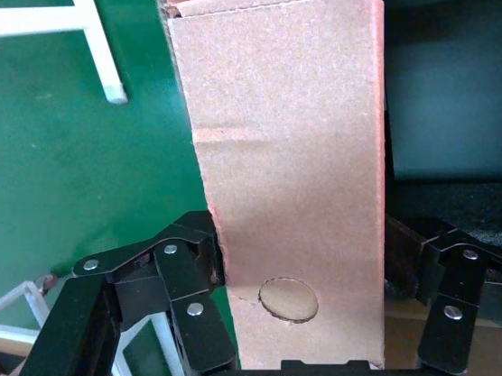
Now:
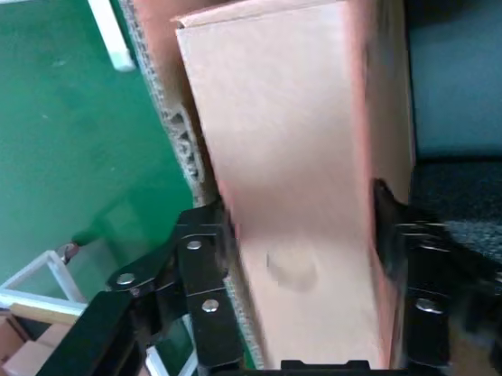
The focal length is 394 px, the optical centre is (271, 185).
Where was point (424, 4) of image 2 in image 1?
[396, 46]
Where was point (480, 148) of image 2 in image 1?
[448, 171]
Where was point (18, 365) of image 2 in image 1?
out of view
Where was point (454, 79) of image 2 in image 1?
[423, 110]
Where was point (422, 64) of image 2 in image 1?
[396, 97]
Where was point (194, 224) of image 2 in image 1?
on the gripper
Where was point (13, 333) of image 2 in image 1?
out of view
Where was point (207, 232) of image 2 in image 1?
on the gripper
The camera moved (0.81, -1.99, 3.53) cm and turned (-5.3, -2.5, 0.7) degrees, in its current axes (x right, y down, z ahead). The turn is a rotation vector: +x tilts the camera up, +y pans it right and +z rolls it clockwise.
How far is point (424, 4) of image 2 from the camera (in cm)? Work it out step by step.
Match in image 1: (396, 46)
Lens distortion: small
Corrected for the turn = (396, 46) rotated by (5.3, 2.5, -0.7) degrees = (418, -1)
Parallax in x = 418 − 424 = -6 px, too small to triangulate
Estimated depth ≈ 31.0 cm
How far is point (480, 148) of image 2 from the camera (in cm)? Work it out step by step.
Match in image 1: (448, 171)
Lens distortion: small
Corrected for the turn = (448, 171) rotated by (5.3, 2.5, -0.7) degrees = (470, 131)
Parallax in y = 131 − 148 = -17 px
Pixels from centre = 131 − 185 = -54 px
Depth = (focal length × move down − pixels from centre × move ahead) / parallax = (394 × (-1.99) − (-54) × 3.53) / (-17) = (-784.06 − (-190.62)) / (-17) = -593.44 / (-17) = 34.9 cm
